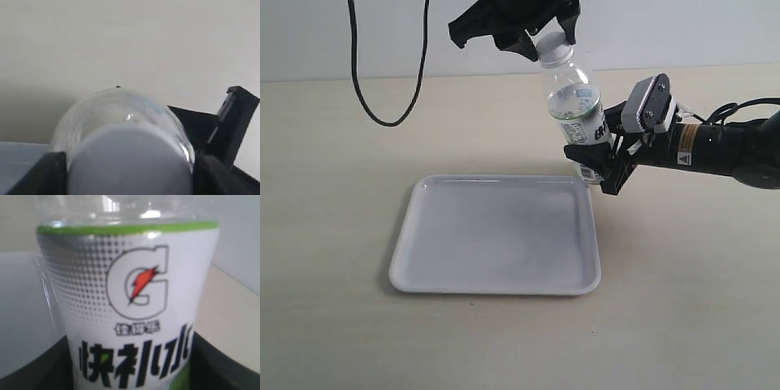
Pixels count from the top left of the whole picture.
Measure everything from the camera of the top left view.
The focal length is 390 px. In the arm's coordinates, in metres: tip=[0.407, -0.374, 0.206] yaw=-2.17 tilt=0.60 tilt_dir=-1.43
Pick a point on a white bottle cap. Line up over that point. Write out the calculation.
White bottle cap: pixel (130, 188)
Where the gripper would land: (135, 184)
Error right in the picture ~ -0.010 m
Error up in the picture ~ 0.004 m
Picture right, in the arm's axes = (cos(yaw), sin(yaw)) = (cos(-2.17), sin(-2.17)) = (-0.564, -0.826)
Picture up, in the arm's axes = (-sin(yaw), cos(yaw)) = (0.826, -0.564)
Move = error right * picture right + error up * picture up = -0.010 * (-0.564, -0.826) + 0.004 * (0.826, -0.564) = (0.009, 0.006) m
Goal = tip + move = (0.407, -0.374) + (0.009, 0.006) = (0.416, -0.368) m
Length of the move = sqrt(0.009**2 + 0.006**2) = 0.011 m
Lined up before moving (within 0.02 m)? 0.011 < 0.02, so yes
